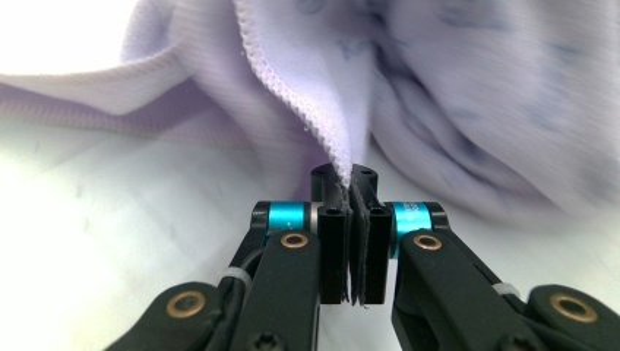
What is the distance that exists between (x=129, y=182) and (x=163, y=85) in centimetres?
4.3

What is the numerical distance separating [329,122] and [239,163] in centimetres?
6.0

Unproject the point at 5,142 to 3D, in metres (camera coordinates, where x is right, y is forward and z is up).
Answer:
(-0.125, 0.129, 0.013)

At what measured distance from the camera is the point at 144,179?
0.13 m

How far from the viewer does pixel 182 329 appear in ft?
0.17

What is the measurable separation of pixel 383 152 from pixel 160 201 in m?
0.10

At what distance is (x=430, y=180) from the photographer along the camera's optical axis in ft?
0.43

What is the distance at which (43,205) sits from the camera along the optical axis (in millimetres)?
117

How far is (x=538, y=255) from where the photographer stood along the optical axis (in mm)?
140

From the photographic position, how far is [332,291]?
8.3cm

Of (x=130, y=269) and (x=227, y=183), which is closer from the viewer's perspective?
(x=130, y=269)

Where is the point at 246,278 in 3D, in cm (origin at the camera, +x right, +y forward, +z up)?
(-1.3, 6.6, -2.2)

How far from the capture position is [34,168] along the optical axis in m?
0.12

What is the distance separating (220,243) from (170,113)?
60 millimetres

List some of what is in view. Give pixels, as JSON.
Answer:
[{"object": "towel", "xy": [439, 88]}]

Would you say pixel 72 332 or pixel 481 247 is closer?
pixel 72 332

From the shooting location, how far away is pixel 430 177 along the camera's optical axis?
0.13m

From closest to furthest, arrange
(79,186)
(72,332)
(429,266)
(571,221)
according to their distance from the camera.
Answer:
(429,266)
(72,332)
(79,186)
(571,221)
